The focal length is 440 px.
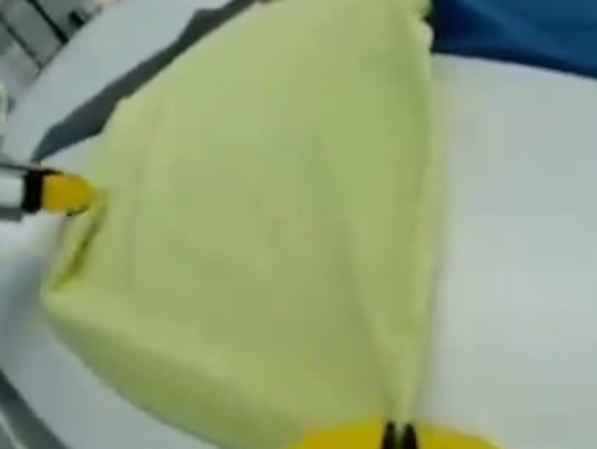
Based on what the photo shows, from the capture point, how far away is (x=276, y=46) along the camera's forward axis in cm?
32.5

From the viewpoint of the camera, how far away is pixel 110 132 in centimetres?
40.1

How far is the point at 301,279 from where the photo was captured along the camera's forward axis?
177 millimetres

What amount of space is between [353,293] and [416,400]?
0.156ft

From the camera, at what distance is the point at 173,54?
46.6cm

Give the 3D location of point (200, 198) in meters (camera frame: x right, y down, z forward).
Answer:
(-0.058, -0.015, 0.250)

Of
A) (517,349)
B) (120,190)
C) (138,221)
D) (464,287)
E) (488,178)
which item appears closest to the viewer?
(517,349)

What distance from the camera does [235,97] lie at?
0.304m

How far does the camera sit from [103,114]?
48.3 centimetres

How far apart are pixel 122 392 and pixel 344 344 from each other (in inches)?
5.06

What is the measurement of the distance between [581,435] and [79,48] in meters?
1.460

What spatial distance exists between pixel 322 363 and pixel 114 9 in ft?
5.179

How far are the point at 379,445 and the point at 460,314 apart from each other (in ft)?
0.196

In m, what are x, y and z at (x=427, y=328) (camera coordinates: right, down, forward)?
(0.042, 0.035, 0.138)

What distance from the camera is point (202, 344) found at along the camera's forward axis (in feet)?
0.602

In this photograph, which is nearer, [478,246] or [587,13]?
[478,246]

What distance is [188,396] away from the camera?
173 mm

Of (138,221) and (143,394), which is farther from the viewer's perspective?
(138,221)

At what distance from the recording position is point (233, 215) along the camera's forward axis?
0.224 meters

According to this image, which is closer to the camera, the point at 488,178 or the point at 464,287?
the point at 464,287

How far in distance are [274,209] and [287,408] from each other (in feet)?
0.321

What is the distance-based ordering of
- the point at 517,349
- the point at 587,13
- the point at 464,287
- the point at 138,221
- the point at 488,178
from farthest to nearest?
the point at 138,221
the point at 587,13
the point at 488,178
the point at 464,287
the point at 517,349

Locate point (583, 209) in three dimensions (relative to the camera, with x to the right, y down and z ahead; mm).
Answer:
(101, -5, 131)
